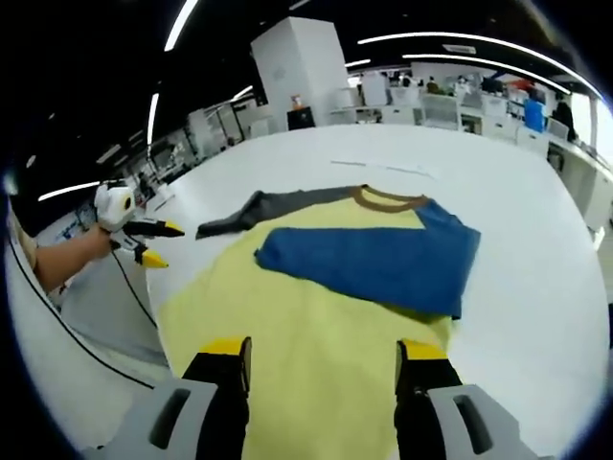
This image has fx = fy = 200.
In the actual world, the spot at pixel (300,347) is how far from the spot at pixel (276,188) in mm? 395 millimeters.
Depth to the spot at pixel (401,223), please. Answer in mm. 266 millimeters.
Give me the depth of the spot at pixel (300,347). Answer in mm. 178 millimeters.
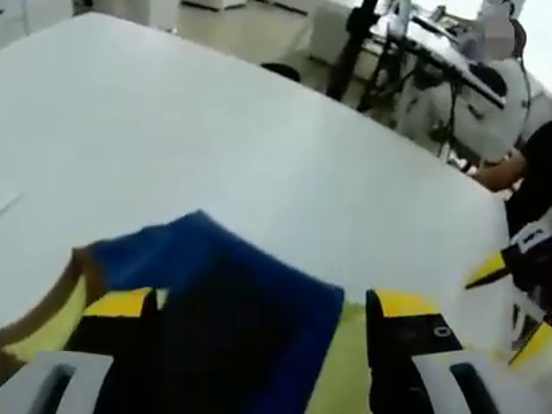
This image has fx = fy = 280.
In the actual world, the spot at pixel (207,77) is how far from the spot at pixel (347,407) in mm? 474 millimeters.
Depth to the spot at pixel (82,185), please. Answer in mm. 244 millimeters.
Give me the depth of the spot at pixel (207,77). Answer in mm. 421 millimeters.
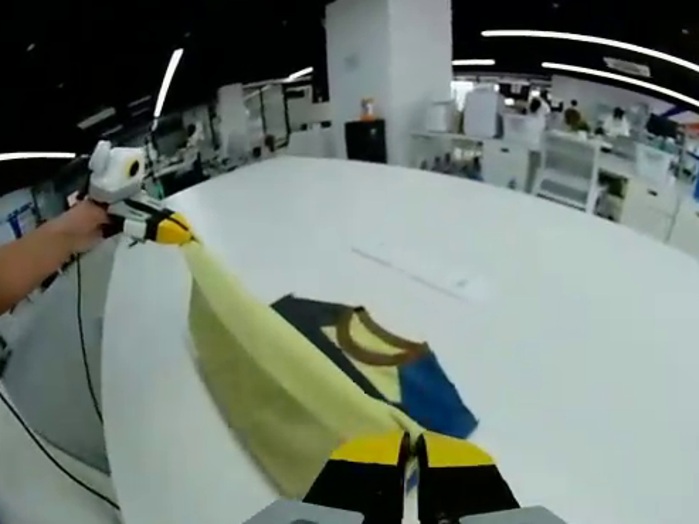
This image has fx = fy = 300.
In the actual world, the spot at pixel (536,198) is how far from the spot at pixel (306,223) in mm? 508 millimeters.
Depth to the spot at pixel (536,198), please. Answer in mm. 561 millimeters.
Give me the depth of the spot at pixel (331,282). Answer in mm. 427 millimeters.
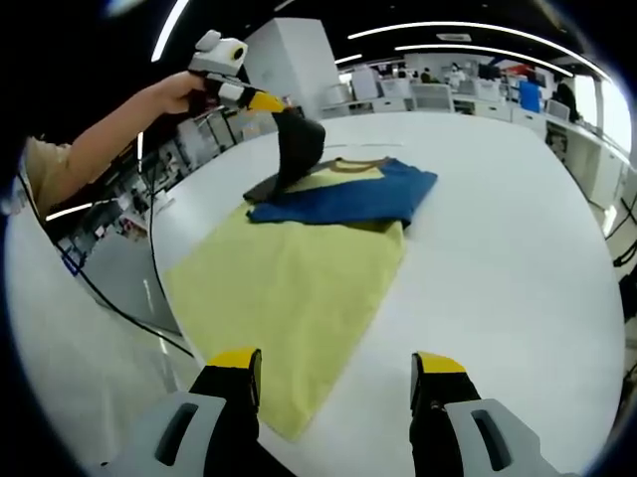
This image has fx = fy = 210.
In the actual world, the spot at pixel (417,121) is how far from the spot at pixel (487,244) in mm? 686 millimeters.
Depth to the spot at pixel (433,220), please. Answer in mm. 221 millimeters.
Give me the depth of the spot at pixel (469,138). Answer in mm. 403 millimeters.
